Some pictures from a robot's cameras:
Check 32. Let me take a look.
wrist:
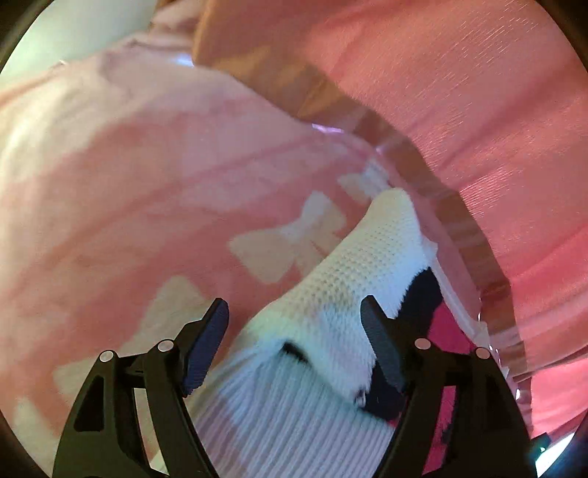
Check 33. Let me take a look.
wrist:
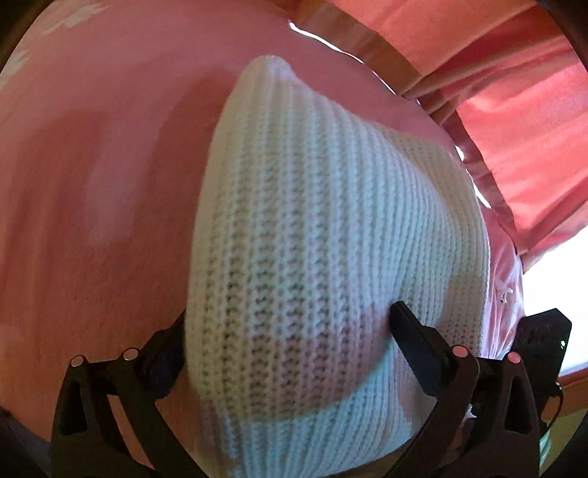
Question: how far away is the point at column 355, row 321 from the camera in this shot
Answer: approximately 84 mm

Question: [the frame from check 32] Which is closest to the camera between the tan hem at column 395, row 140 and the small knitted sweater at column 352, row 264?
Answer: the small knitted sweater

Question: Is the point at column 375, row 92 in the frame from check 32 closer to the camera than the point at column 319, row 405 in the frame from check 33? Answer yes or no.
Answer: no

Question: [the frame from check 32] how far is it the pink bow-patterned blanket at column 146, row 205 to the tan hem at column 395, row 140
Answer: approximately 276 mm

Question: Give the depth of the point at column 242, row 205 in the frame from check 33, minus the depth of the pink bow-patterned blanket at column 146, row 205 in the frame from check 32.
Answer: -46 mm

